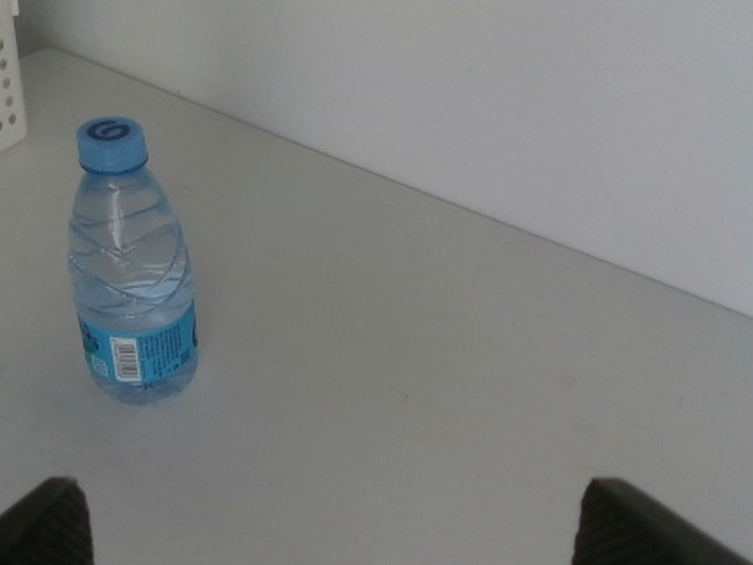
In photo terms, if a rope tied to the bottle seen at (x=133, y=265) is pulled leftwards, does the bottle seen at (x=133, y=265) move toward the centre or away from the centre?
away from the centre

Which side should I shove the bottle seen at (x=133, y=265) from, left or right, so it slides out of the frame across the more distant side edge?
left

